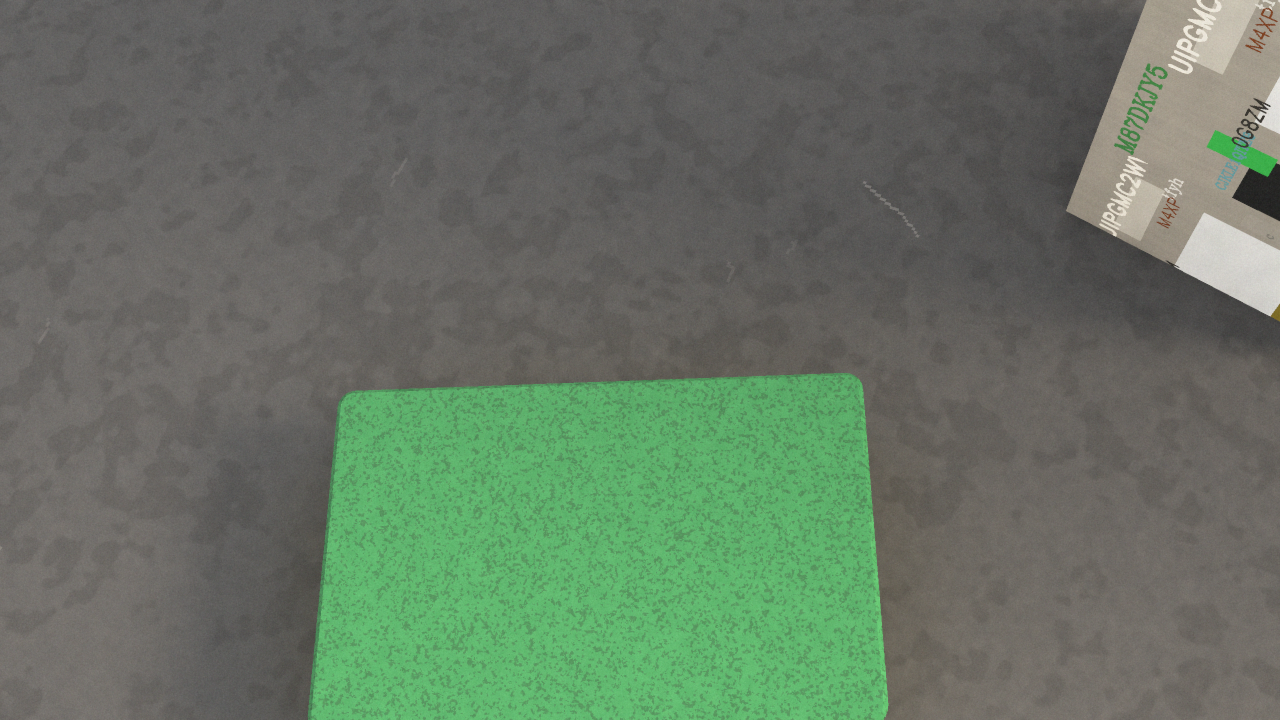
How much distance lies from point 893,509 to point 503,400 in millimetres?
89

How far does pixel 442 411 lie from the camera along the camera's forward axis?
0.288 metres

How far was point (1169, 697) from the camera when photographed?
281 millimetres

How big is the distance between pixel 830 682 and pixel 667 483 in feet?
0.166

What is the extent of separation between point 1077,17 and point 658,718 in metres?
0.213

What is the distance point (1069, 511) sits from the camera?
299mm

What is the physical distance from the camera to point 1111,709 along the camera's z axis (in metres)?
0.281

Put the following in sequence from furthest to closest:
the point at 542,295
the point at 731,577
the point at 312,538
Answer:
the point at 542,295, the point at 312,538, the point at 731,577

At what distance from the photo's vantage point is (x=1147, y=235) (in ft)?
1.044

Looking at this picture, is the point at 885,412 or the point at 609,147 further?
the point at 609,147

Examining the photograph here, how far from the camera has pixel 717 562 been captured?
27.0cm

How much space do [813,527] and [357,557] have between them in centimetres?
9.1

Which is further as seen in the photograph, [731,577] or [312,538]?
[312,538]

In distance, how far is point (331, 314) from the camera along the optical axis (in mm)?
335

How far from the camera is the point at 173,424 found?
325 mm

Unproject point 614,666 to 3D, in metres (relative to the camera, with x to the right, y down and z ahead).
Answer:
(-0.005, 0.058, 0.263)

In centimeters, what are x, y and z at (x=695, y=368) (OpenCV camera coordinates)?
(1.3, 0.2, 32.1)

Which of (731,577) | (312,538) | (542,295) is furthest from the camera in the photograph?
(542,295)

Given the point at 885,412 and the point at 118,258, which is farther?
the point at 118,258

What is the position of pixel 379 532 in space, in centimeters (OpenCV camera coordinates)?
(-5.2, 3.5, 27.8)

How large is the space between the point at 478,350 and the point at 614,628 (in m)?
0.088

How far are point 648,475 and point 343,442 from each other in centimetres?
6.4

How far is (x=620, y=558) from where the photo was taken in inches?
10.70
